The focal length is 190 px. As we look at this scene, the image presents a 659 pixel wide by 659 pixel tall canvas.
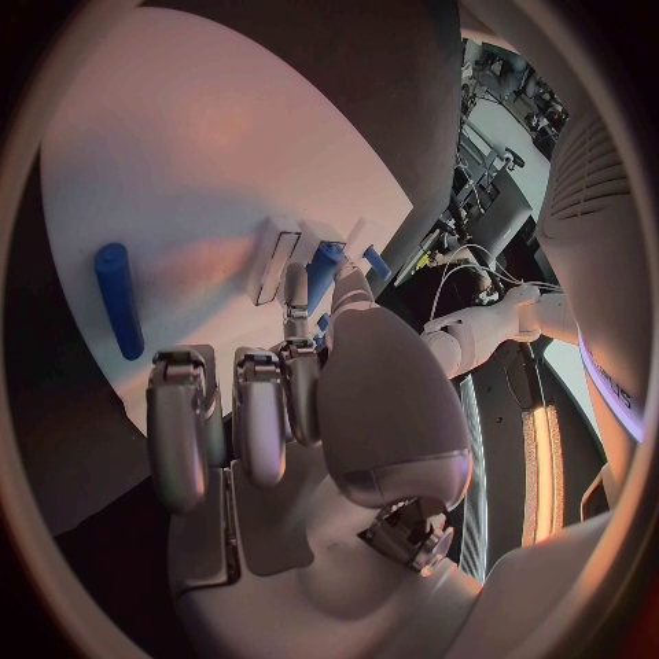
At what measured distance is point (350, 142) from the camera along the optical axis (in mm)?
97

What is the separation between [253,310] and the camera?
15.5 centimetres

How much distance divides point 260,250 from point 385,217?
17.9cm

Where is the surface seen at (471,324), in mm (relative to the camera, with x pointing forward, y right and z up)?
(325, 318, 7)

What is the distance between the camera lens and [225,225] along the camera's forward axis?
8.2 cm

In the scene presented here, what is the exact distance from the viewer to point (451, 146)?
0.196m

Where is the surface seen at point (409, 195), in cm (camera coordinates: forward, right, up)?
(22.9, 12.6, 15.7)

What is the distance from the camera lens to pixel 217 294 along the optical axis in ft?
0.361

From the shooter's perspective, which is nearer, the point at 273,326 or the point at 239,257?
the point at 239,257

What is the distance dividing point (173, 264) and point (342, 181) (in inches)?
4.65

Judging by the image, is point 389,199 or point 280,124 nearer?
point 280,124

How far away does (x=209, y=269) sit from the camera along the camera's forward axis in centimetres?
9.2

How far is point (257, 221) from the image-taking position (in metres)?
0.096

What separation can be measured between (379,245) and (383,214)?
2.49 inches

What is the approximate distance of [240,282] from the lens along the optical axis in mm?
119

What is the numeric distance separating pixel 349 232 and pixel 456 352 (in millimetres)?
291

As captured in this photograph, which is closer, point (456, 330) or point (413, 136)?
point (413, 136)
